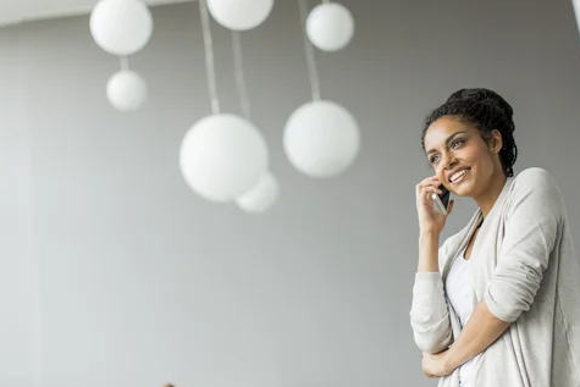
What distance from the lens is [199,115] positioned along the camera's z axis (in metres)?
5.84

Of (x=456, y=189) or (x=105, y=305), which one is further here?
(x=105, y=305)

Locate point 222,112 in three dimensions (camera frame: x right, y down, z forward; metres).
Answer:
(-0.41, -0.49, 5.80)

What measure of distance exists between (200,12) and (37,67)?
1068 millimetres

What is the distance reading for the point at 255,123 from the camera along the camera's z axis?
5.83 metres

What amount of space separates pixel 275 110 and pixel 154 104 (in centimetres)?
74

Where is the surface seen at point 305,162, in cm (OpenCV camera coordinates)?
(4, -8, 241)

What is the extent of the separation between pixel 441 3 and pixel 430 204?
4612 millimetres

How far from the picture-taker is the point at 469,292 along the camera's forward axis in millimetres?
1471

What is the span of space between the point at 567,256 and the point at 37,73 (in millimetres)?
5016

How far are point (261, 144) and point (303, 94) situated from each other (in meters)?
3.64

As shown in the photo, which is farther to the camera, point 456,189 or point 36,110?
point 36,110

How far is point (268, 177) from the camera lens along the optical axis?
4426mm

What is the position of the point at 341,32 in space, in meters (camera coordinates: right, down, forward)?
(0.22, -0.68, 4.00)

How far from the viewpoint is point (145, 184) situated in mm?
5717

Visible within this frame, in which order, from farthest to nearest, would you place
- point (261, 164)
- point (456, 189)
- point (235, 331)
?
point (235, 331) → point (261, 164) → point (456, 189)

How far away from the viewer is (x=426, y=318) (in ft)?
4.85

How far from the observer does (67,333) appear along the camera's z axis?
18.1 ft

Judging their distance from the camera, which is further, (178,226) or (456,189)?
(178,226)

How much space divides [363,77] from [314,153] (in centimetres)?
357

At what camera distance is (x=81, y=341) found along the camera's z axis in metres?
5.50

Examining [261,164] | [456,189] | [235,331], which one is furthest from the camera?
[235,331]

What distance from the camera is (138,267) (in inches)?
220
